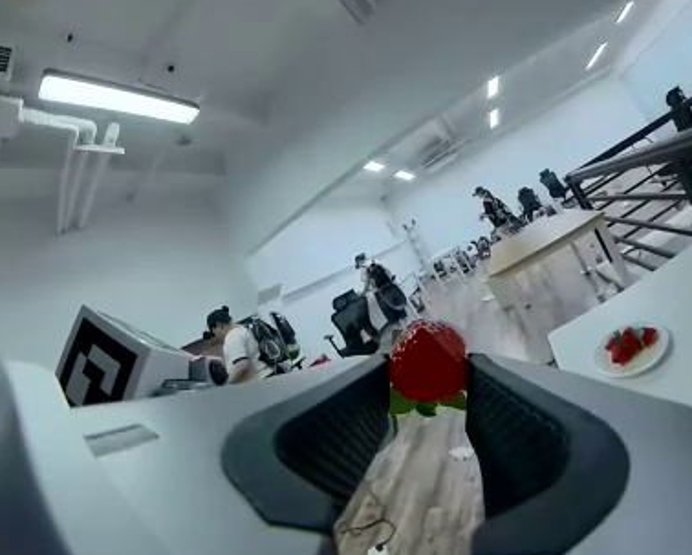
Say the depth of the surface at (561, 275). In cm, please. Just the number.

245.7

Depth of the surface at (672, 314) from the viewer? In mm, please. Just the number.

299

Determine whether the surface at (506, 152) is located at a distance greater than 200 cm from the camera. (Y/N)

Y

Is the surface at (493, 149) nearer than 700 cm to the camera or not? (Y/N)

Y

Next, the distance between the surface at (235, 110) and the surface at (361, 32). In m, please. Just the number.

1.565

